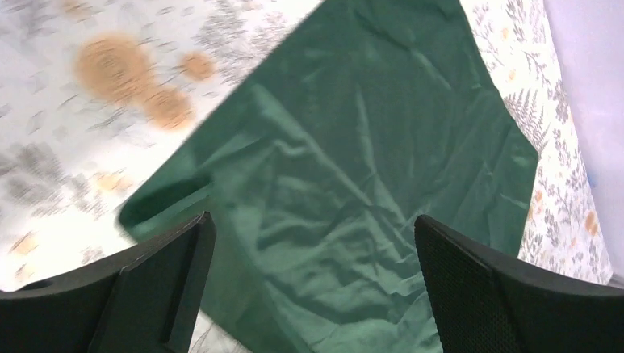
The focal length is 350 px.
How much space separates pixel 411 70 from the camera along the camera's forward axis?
0.37 meters

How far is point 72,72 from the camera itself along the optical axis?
0.22 meters

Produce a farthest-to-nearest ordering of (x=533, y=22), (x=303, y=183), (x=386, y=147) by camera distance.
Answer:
(x=533, y=22), (x=386, y=147), (x=303, y=183)

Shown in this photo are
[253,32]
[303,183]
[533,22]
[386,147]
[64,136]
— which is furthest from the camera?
[533,22]

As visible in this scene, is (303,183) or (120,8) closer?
(120,8)

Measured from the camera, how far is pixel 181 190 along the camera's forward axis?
27.1 centimetres

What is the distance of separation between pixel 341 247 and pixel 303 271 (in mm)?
49

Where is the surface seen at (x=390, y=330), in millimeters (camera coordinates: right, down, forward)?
(98, 193, 433)

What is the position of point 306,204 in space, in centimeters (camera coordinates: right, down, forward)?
(-0.5, 2.7, 33.3)

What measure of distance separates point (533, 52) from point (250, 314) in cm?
50.3

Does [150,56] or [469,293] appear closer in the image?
[469,293]

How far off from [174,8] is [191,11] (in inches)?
0.46

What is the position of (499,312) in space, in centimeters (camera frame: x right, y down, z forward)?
(4.3, 3.1, 7.8)

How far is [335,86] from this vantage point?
0.33 m

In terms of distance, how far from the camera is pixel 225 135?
28.1 cm

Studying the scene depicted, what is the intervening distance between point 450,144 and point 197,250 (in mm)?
370

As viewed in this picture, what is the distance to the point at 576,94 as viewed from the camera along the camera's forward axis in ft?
1.79

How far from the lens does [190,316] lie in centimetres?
12.3

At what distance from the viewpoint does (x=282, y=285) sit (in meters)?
0.34

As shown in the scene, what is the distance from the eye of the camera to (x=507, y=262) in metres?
0.09

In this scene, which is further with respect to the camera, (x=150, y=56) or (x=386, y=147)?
(x=386, y=147)

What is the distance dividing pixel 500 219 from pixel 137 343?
1.758ft

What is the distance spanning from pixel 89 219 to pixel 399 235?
1.016ft
